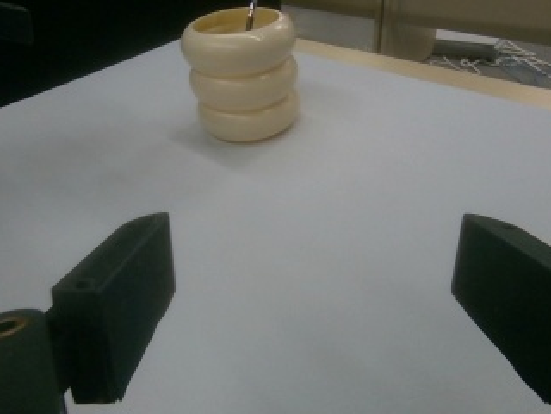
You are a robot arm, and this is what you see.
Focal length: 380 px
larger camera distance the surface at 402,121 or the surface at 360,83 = the surface at 360,83
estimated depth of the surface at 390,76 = 446mm
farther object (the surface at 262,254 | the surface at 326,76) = the surface at 326,76
